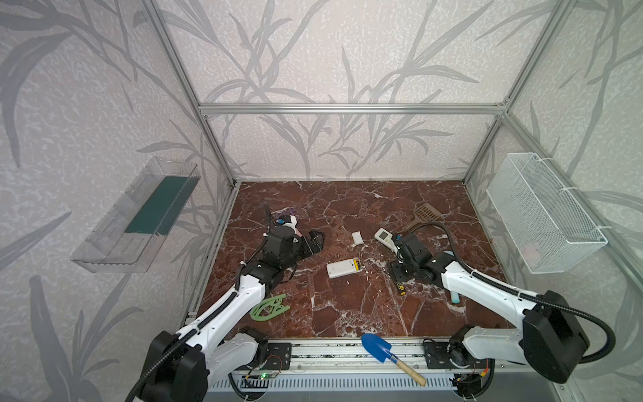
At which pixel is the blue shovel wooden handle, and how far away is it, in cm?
(380, 347), 76.8 cm
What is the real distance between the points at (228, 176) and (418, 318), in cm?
106.7
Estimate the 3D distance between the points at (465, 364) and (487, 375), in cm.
11.8
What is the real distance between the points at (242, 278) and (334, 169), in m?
0.788
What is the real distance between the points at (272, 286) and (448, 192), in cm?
96.2
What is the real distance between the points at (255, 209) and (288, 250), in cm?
55.5
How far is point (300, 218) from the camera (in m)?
1.105
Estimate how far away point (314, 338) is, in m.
0.798
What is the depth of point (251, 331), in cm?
67.2
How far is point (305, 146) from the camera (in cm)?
114.5
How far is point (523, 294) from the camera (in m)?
0.465
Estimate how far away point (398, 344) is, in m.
0.788
